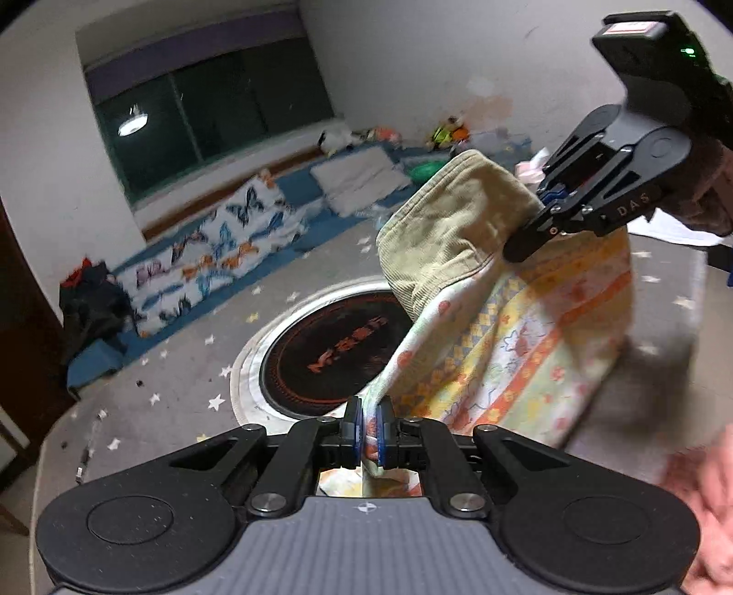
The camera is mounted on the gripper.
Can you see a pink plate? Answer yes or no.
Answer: no
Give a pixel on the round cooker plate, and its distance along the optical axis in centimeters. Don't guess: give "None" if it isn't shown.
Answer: (x=330, y=353), 41 cm
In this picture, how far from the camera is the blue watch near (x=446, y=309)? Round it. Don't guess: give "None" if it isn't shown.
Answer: None
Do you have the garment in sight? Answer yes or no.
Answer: yes
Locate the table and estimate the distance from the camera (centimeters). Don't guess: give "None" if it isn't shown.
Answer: (x=183, y=380), 45 cm
